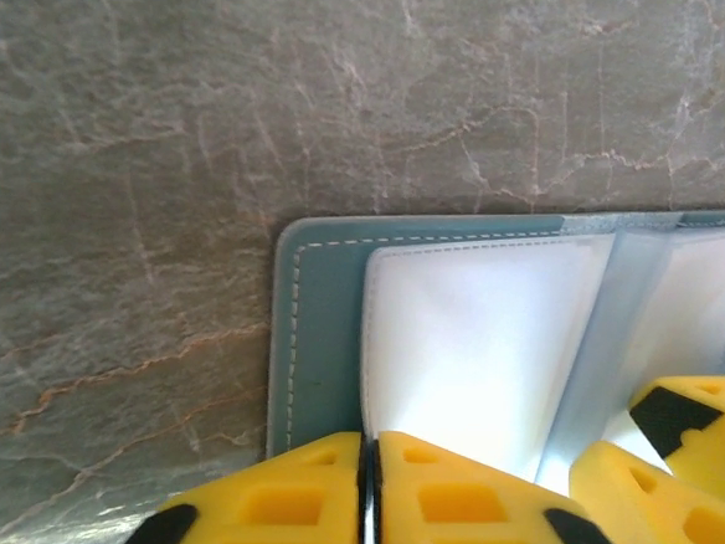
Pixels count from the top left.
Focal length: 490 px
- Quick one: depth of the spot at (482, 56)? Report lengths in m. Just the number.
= 0.080
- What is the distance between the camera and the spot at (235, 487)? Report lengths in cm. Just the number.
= 6.9
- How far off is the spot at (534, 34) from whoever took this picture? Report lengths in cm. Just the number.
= 8.3
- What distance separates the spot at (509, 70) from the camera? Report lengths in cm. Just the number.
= 8.3
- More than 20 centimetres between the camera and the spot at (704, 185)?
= Nope.
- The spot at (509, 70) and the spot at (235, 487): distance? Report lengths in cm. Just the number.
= 8.0
